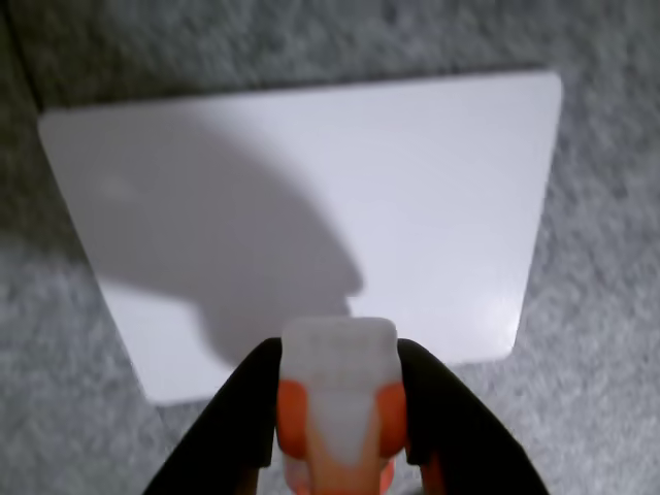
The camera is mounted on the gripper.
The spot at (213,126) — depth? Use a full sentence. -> In camera coordinates, the spot at (213,126) has a depth of 99 mm.
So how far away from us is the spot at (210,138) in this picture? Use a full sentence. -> The scene depth at the spot at (210,138) is 100 mm.
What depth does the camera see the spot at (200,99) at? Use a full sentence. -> The depth of the spot at (200,99) is 96 mm.
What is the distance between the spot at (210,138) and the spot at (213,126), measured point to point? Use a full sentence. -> The 3D distance between the spot at (210,138) and the spot at (213,126) comes to 5 mm.
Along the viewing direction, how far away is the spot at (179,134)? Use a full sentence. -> The distance between the lens and the spot at (179,134) is 99 mm.
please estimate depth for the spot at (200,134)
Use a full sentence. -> Judging by eye, the spot at (200,134) is 99 mm from the camera.
